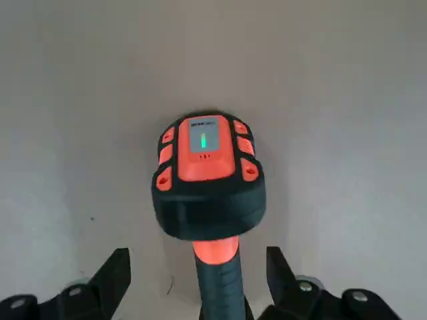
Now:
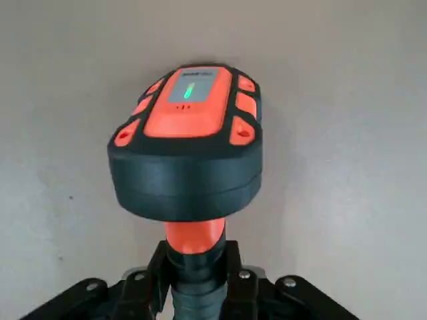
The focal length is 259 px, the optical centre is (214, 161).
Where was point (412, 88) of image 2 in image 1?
[376, 127]
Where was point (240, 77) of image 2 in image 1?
[234, 122]
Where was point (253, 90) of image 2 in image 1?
[246, 132]
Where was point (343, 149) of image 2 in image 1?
[322, 177]
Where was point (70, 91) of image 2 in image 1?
[95, 131]
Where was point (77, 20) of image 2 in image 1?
[102, 75]
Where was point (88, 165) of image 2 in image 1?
[108, 192]
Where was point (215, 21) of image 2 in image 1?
[215, 76]
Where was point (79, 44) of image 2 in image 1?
[104, 94]
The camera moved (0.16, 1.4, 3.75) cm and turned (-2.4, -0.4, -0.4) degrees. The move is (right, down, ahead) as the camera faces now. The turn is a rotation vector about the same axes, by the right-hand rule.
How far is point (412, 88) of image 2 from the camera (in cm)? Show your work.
In image 1: (376, 127)
Lens distortion: small
With the camera's turn undone = (376, 127) rotated by (2.4, 0.4, 0.4) degrees = (380, 117)
Parallax in x = 380 - 412 = -32 px
Pixels from centre = 380 - 214 = 166 px
Depth = (focal length * move right - pixels from centre * move ahead) / parallax = (259 * 0.16 - 166 * 3.75) / (-32) = (41.44 - 622.5) / (-32) = -581.06 / (-32) = 18.2 cm
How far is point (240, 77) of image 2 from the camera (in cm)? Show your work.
In image 1: (234, 122)
Lens distortion: small
With the camera's turn undone = (234, 122) rotated by (2.4, 0.4, 0.4) degrees = (236, 111)
Parallax in y = 111 - 77 = 34 px
Pixels from centre = 111 - 161 = -50 px
Depth = (focal length * move down - pixels from centre * move ahead) / parallax = (259 * 1.4 - (-50) * 3.75) / 34 = (362.6 - (-187.5)) / 34 = 550.1 / 34 = 16.2 cm
